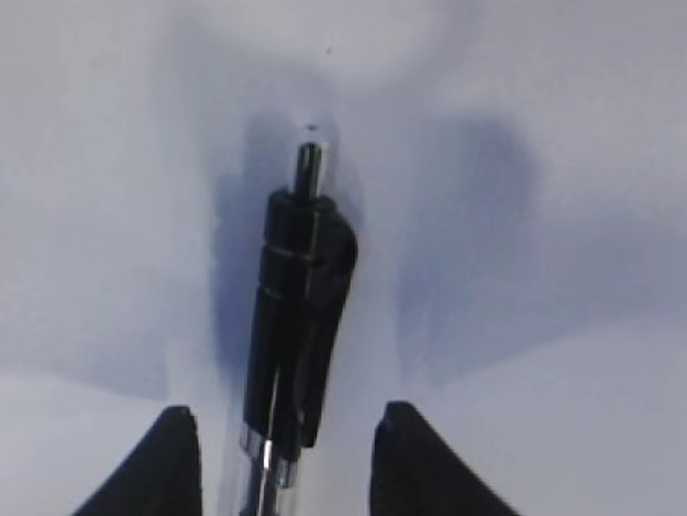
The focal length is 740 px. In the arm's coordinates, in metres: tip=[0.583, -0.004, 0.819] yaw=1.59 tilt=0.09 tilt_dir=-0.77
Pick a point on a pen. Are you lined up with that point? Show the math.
Pen: at (282, 437)
Going straight down, the gripper lands at: (282, 389)
Gap right in the image ≈ 0.001 m
Gap up in the image ≈ -0.009 m
Image right, in the arm's axes = (cos(yaw), sin(yaw)) = (cos(1.59), sin(1.59)) = (-0.019, 1.000)
Image up, in the arm's axes = (-sin(yaw), cos(yaw)) = (-1.000, -0.019)
Move = gap right × image right + gap up × image up = 0.001 × (-0.019, 1.000) + (-0.009) × (-1.000, -0.019) = (0.009, 0.001) m
New position = tip + move = (0.583, -0.004) + (0.009, 0.001) = (0.592, -0.003) m
Distance to move = √(0.009² + 0.001²) = 0.009 m
Lined up (within 0.02 m)? 0.009 < 0.02, so yes
